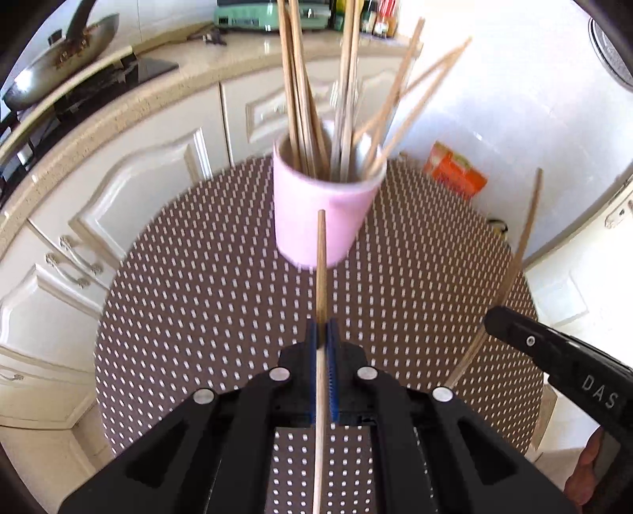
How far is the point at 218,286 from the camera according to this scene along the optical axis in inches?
9.47

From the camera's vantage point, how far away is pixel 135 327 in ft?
0.673

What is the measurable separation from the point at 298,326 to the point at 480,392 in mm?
237

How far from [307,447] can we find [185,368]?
141 millimetres

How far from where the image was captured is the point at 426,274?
28.3 cm

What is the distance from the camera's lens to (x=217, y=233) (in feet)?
0.876

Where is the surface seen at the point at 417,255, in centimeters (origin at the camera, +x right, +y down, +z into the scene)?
(12.7, -1.4, 29.5)

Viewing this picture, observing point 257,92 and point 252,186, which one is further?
point 257,92

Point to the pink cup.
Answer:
[298,214]

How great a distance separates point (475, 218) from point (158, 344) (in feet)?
1.565

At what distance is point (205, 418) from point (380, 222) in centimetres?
29.4

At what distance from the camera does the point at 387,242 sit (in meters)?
0.295

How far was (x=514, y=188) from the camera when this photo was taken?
2.447 feet

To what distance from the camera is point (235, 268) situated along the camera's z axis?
0.828 feet

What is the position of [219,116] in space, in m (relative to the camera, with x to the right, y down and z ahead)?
(-0.197, -0.300, 0.391)

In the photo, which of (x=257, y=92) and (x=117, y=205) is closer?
(x=117, y=205)

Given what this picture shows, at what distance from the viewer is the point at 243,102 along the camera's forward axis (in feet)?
1.340

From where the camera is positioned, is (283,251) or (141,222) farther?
(141,222)
